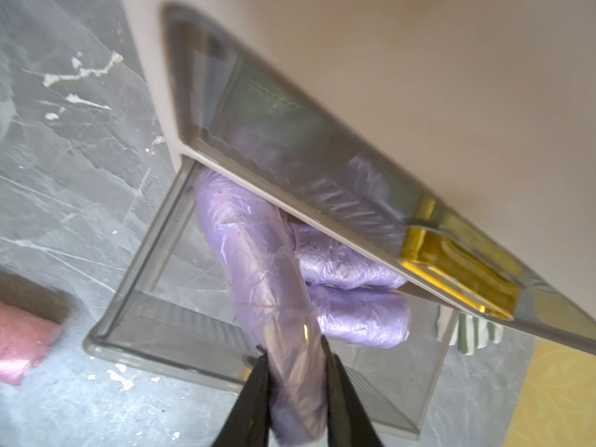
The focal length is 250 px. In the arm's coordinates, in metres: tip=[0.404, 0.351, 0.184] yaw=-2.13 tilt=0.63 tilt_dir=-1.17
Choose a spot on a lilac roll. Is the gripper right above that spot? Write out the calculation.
Lilac roll: at (365, 317)
Spot straight below the gripper: (292, 367)
Offset right in the picture ≈ 0.076 m
Offset up in the picture ≈ -0.004 m
Picture right, in the arm's axes = (cos(yaw), sin(yaw)) = (cos(-2.13), sin(-2.13)) = (-0.531, -0.848)
Picture up, in the arm's axes = (-sin(yaw), cos(yaw)) = (0.848, -0.531)
Move = offset right * picture right + offset up * picture up = 0.076 * (-0.531, -0.848) + (-0.004) * (0.848, -0.531) = (-0.044, -0.062) m
Target = tip + move = (0.404, 0.351) + (-0.044, -0.062) = (0.360, 0.289) m
Distance to move = sqrt((-0.044)^2 + (-0.062)^2) = 0.076 m
Lined up (within 0.02 m)? 0.076 >= 0.02, so no
